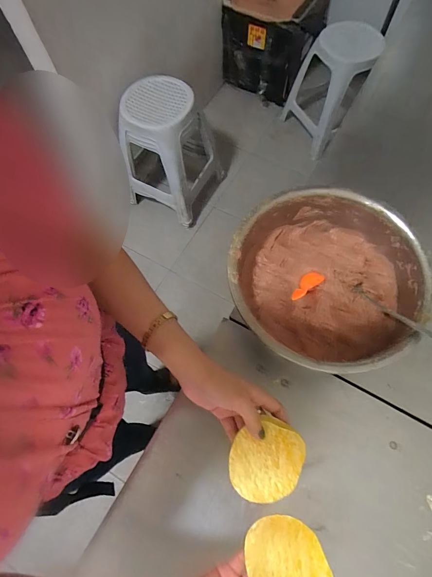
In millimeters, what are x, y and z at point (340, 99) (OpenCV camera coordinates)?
(557, -844, 1446)

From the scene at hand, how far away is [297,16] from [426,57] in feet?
1.940

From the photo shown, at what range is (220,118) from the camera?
162.3 centimetres

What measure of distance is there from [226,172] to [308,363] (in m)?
1.338

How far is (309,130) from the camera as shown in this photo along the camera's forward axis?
1.617 meters

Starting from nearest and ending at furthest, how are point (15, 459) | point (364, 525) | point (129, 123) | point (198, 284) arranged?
point (15, 459) < point (364, 525) < point (129, 123) < point (198, 284)

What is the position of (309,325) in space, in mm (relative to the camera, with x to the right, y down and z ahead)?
(134, 53, 464)

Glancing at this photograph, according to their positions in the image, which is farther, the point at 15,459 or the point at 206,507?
the point at 206,507

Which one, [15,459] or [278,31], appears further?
[278,31]

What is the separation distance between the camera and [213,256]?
145.8 cm

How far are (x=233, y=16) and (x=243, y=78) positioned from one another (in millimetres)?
288

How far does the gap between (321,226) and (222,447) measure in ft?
1.331

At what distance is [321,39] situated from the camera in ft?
4.448

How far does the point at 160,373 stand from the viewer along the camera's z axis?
1.278 metres

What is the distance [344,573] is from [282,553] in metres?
0.189

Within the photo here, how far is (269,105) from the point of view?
5.806ft

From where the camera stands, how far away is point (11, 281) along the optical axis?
0.204 m

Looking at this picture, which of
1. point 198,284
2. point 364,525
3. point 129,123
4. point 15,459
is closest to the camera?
point 15,459

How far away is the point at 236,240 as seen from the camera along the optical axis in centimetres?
48.4

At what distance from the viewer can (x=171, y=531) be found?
1.510 ft

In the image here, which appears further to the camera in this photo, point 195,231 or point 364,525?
point 195,231

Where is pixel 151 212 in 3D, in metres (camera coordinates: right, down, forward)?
(-0.317, -0.372, 1.582)

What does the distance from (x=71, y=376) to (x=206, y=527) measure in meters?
0.364
